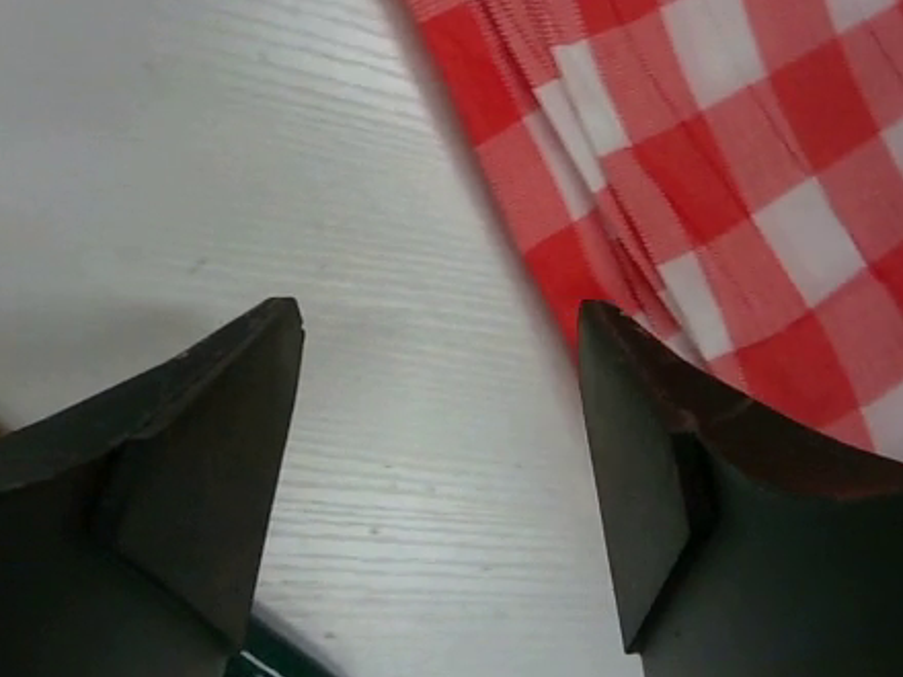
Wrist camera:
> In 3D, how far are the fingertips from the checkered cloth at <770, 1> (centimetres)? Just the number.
14.6
